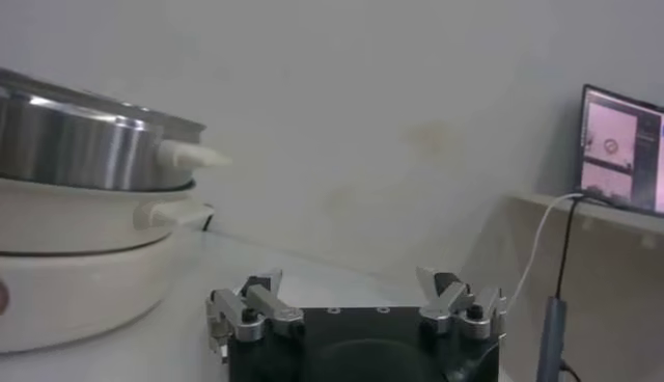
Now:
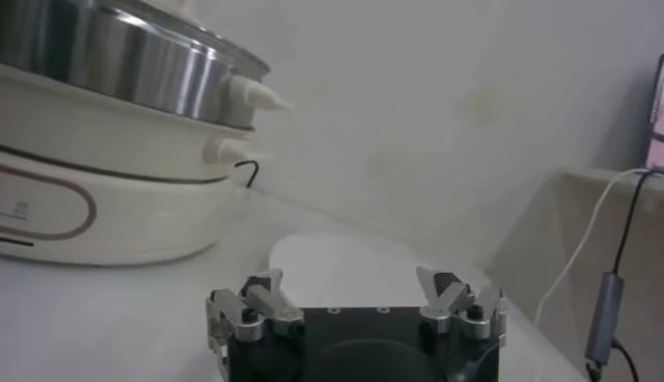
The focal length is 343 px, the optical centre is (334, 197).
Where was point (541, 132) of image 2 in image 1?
[486, 159]
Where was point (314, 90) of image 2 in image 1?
[267, 131]
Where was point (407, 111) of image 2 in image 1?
[358, 146]
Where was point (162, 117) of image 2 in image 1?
[85, 194]
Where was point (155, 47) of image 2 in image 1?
[75, 127]
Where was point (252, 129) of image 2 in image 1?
[192, 184]
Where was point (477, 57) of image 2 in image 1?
[421, 92]
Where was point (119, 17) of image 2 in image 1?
[33, 102]
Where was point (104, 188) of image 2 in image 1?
[19, 271]
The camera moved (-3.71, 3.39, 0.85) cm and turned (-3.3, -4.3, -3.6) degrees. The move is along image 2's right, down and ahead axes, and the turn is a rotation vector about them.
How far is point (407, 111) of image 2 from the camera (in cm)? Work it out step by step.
Same point in image 1: (358, 146)
Lens distortion: small
With the camera's turn undone = (358, 146) rotated by (3.3, 4.3, 3.6) degrees = (388, 128)
Parallax in x = 388 − 407 = -19 px
Pixels from centre = 388 − 334 = 54 px
Depth = (focal length × move right − pixels from centre × move ahead) / parallax = (343 × (-3.71) − 54 × 0.85) / (-19) = (-1272.53 − 45.9) / (-19) = -1318.43 / (-19) = 69.4 cm
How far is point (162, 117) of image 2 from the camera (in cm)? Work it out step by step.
Same point in image 1: (85, 194)
Lens distortion: small
With the camera's turn undone = (85, 194) rotated by (3.3, 4.3, 3.6) degrees = (123, 161)
Parallax in y = 161 − 117 = 44 px
Pixels from centre = 161 − 197 = -36 px
Depth = (focal length × move down − pixels from centre × move ahead) / parallax = (343 × 3.39 − (-36) × 0.85) / 44 = (1162.77 − (-30.6)) / 44 = 1193.37 / 44 = 27.1 cm
